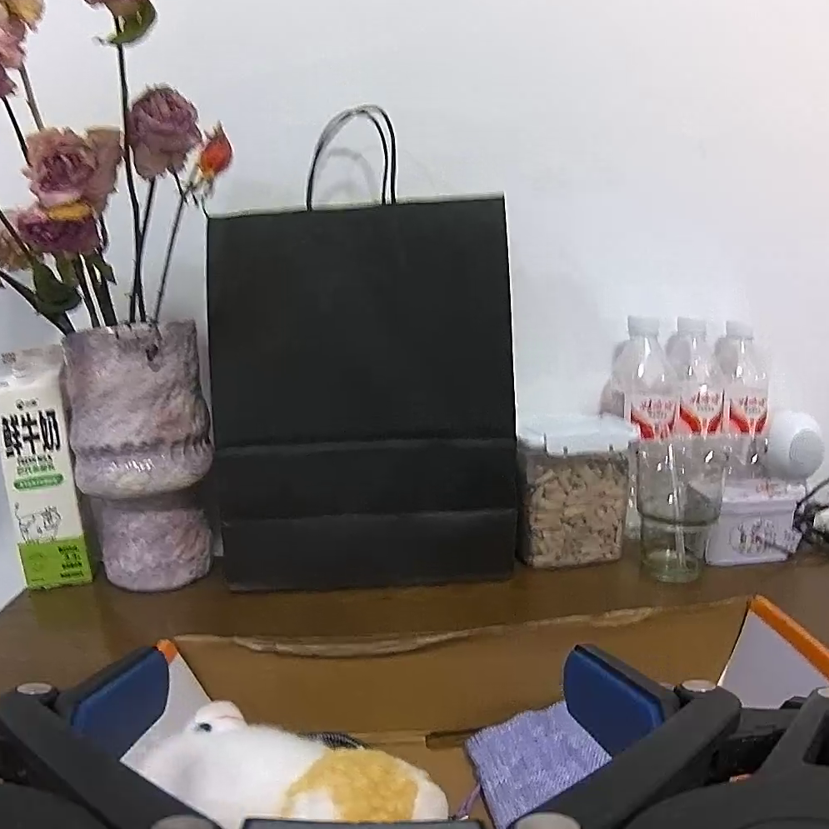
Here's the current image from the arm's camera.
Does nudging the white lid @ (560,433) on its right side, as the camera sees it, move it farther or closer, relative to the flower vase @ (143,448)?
closer
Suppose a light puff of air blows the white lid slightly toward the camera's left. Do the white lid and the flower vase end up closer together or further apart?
closer together
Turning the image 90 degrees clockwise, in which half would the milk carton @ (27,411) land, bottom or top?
top
